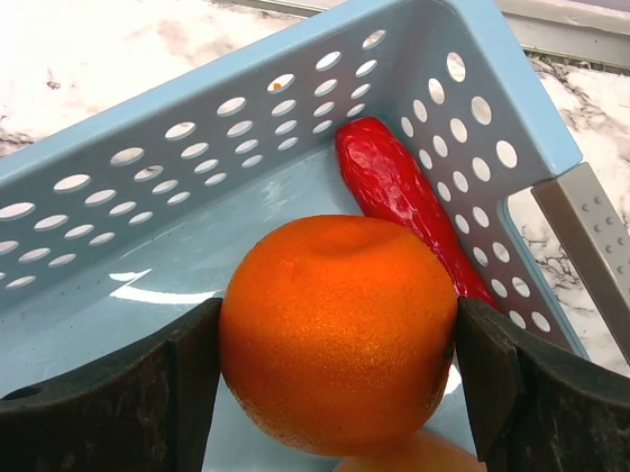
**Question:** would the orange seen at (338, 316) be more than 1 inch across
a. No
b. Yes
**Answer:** b. Yes

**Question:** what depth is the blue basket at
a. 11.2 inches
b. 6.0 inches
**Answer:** b. 6.0 inches

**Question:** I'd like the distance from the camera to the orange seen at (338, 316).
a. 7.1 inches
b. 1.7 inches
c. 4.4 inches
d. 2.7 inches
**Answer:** c. 4.4 inches

